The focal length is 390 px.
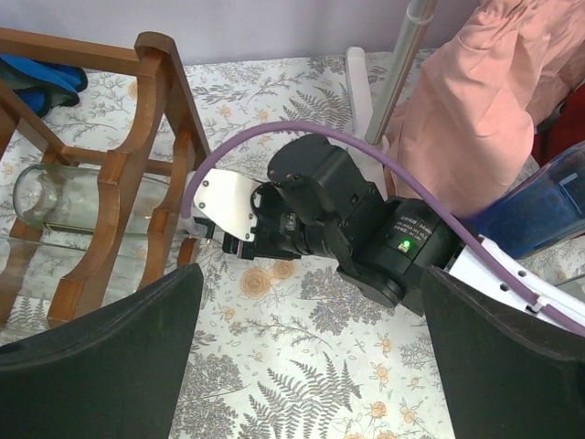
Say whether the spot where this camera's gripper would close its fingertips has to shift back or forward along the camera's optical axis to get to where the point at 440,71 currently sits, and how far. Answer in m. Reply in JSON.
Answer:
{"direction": "forward", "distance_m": 0.080}

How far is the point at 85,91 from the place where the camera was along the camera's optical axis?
2.043 ft

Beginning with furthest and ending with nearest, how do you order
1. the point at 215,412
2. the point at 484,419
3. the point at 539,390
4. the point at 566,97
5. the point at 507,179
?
the point at 566,97
the point at 215,412
the point at 507,179
the point at 484,419
the point at 539,390

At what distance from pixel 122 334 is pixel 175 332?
0.03m

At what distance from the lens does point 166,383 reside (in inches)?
4.56

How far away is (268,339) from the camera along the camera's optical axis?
19.67 inches

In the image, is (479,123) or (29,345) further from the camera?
(479,123)

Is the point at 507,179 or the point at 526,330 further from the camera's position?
the point at 507,179

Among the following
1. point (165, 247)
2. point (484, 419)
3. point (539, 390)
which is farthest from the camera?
point (165, 247)

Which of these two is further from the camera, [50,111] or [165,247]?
[50,111]

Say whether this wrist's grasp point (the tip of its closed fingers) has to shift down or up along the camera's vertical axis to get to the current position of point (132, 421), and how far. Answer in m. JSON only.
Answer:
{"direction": "down", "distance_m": 0.028}

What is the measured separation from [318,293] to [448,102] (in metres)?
0.34

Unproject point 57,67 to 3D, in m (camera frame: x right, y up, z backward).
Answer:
(-0.343, 0.223, -0.597)

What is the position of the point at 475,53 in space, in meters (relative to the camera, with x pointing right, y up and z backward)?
(0.100, 0.090, -0.207)

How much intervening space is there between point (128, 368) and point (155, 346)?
0.01m

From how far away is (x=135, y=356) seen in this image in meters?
0.10

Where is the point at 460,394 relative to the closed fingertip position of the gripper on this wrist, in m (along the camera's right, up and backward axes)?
(0.039, -0.029, 0.043)

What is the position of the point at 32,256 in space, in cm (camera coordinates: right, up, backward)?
(-30.1, -4.3, -47.3)

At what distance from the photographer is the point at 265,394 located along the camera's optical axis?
47.7 centimetres

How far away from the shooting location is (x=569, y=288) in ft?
1.09

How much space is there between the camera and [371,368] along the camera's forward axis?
0.49 metres

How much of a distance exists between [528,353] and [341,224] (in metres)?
0.24

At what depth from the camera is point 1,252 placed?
0.46 metres

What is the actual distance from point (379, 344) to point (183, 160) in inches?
12.92

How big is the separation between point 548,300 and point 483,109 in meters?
0.14

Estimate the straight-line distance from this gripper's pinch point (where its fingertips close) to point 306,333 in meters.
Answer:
0.38

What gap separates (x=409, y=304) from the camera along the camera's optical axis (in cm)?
31.3
